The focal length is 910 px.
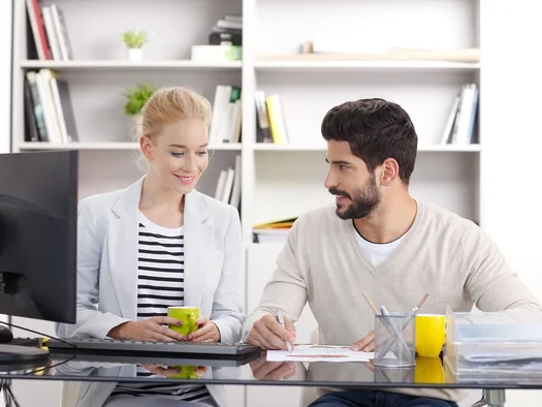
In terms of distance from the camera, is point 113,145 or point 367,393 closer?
point 367,393

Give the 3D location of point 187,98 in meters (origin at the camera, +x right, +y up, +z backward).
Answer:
(-0.22, 0.28, -2.43)

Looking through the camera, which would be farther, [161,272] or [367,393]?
[161,272]

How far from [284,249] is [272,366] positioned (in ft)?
2.23

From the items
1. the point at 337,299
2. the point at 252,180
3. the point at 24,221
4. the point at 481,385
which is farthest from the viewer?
the point at 252,180

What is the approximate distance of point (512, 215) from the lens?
157 inches

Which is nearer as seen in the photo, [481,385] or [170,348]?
[481,385]

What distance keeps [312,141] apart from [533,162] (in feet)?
3.24

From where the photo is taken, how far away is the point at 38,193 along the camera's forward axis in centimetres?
182

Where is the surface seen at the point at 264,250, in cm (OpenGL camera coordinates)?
(-3, -20, -385)

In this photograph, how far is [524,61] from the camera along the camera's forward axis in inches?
158

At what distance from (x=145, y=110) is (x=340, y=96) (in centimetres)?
180

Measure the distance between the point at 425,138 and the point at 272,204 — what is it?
758mm

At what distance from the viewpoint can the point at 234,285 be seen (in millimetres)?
2446

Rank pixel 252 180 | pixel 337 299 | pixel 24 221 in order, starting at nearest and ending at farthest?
pixel 24 221 → pixel 337 299 → pixel 252 180

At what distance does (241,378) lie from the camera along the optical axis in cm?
160

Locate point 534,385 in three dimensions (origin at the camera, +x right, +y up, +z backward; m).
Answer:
(0.45, -0.31, -1.55)

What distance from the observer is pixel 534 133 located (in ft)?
13.2

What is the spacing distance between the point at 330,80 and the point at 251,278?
99cm

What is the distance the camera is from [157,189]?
2438mm

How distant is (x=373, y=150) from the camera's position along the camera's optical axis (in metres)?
2.33

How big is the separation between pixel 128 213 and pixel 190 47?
1911 millimetres

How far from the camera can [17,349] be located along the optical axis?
186 cm
